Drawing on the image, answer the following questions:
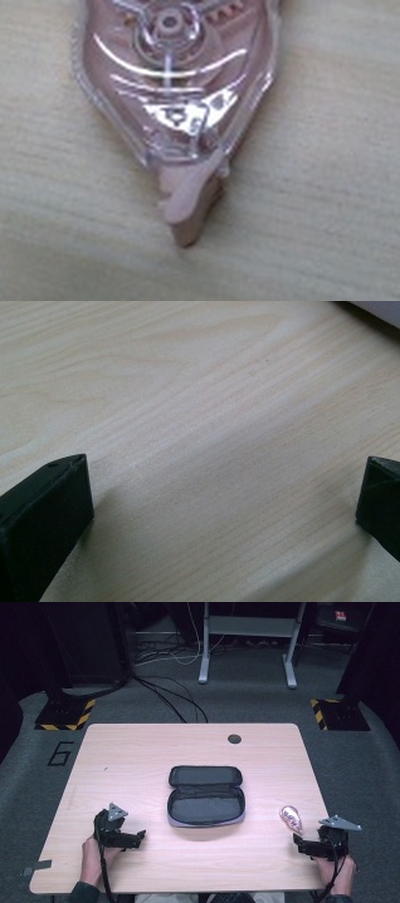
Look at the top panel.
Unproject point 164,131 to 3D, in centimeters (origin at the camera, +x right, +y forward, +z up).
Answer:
(-0.6, 10.8, 0.3)

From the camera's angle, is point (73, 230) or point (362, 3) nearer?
point (73, 230)

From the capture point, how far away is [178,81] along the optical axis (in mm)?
113

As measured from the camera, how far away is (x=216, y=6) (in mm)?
118

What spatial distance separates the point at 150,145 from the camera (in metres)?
0.108

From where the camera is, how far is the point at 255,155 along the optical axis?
118 millimetres

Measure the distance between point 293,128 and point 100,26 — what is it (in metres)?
0.044

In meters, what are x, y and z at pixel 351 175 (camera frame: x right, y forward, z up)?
(0.029, 0.114, -0.005)

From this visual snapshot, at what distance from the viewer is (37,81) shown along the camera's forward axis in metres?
0.131

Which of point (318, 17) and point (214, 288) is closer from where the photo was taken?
point (214, 288)

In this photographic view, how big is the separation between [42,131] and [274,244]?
5.3 centimetres

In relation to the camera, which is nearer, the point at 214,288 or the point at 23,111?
the point at 214,288

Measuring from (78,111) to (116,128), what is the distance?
0.060 ft

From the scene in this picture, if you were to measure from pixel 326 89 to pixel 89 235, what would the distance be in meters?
0.056

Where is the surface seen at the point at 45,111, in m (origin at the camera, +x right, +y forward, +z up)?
(-0.032, 0.127, 0.008)

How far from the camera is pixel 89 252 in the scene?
0.111 meters

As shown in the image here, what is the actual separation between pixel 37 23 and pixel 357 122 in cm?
7.6

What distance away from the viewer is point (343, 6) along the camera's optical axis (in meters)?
0.134

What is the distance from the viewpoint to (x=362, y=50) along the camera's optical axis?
128 millimetres

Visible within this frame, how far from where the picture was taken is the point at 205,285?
107 mm
